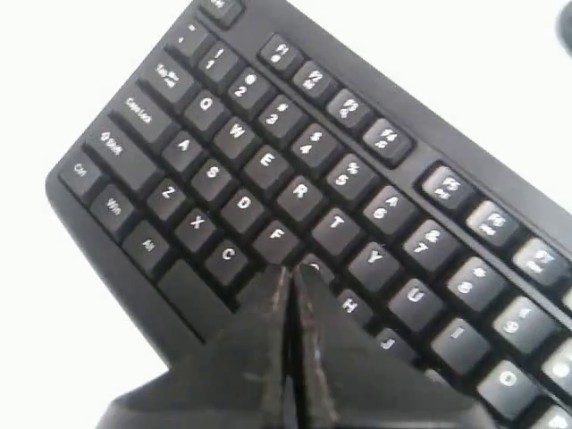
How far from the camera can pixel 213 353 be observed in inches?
2.83

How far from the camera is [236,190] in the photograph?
0.599 ft

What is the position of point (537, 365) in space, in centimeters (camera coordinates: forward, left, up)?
(14.5, -8.2, -5.5)

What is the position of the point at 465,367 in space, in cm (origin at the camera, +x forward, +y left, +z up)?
(14.9, -6.0, -5.8)

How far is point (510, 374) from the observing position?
0.477ft

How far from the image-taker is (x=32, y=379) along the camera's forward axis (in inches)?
8.23

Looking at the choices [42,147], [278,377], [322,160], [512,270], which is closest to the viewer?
[278,377]

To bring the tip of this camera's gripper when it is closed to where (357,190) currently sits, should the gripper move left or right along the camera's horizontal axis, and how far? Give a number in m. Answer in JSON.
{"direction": "right", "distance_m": 0.026}

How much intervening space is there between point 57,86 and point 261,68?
0.113m

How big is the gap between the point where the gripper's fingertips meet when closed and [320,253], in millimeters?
52

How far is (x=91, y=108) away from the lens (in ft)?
0.728

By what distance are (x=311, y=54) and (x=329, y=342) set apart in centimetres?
13.6

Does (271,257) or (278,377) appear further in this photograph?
(271,257)

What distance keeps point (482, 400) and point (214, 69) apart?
0.533 feet

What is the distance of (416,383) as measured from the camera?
0.205 feet

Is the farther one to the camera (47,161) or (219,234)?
(47,161)

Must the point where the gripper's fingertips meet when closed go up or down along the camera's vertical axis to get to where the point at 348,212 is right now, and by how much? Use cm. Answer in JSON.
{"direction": "up", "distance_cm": 2.8}

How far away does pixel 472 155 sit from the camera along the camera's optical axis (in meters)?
0.162

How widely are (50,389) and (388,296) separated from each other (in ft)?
0.533

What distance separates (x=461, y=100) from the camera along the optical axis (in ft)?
0.604

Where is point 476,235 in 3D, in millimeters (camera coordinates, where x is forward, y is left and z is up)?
(155, -67, -14)

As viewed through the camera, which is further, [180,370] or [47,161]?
[47,161]

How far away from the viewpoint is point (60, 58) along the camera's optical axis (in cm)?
23.0

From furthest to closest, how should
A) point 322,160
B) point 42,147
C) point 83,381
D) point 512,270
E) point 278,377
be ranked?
1. point 42,147
2. point 83,381
3. point 322,160
4. point 512,270
5. point 278,377

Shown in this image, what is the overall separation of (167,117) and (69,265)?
0.088 meters

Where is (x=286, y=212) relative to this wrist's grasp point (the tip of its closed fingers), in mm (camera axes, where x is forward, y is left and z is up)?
(54, 1, 27)
